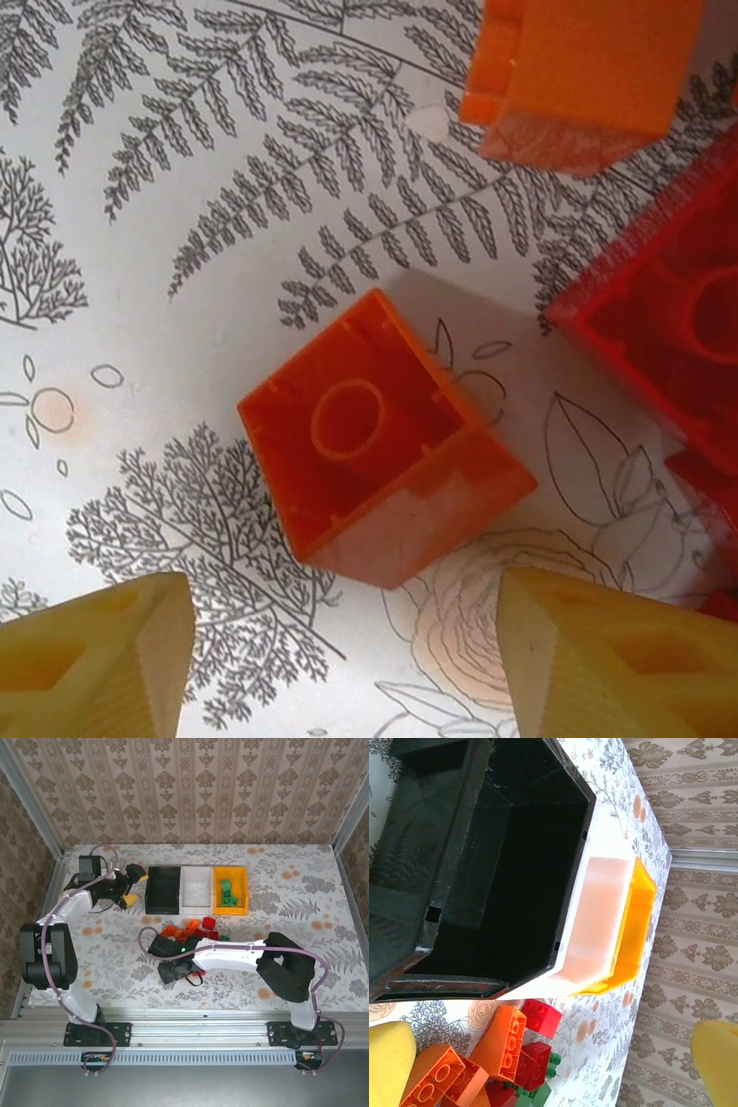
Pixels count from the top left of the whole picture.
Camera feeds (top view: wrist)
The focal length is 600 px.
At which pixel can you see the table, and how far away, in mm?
[72, 185], 108 mm

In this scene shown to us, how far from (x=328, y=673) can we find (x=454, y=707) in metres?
0.026

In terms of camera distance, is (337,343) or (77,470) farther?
(77,470)

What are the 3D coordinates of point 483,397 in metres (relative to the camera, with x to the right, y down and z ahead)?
(0.020, 0.005, 0.109)

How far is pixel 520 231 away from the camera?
104 mm

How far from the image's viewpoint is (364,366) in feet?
0.312

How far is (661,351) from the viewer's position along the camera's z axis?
94mm

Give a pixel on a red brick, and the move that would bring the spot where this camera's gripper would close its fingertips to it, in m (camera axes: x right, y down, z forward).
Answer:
(710, 301), offset (0.055, -0.046, -0.001)

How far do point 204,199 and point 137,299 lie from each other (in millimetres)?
22

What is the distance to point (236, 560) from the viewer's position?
0.117 m

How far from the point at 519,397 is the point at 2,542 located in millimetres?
108

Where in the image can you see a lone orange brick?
(381, 438)

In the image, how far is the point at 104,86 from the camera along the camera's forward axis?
0.105 m

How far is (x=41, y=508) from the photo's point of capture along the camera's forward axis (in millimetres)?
118

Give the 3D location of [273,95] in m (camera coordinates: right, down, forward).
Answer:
(-0.017, -0.047, 0.103)

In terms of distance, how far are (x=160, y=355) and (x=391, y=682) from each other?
3.09 inches

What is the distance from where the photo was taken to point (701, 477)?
0.099 meters

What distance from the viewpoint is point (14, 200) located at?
0.109 meters
